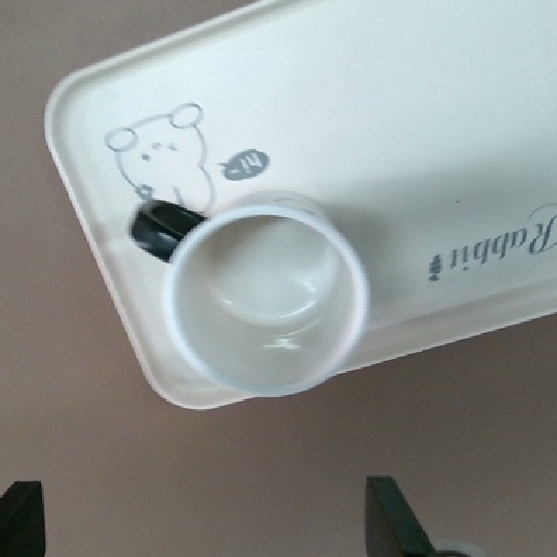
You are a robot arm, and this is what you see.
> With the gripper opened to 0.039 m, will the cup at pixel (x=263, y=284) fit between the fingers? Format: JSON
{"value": false}
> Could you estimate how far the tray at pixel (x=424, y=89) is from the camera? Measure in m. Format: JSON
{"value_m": 0.303}
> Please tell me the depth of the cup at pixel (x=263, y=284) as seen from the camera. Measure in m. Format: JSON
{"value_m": 0.341}
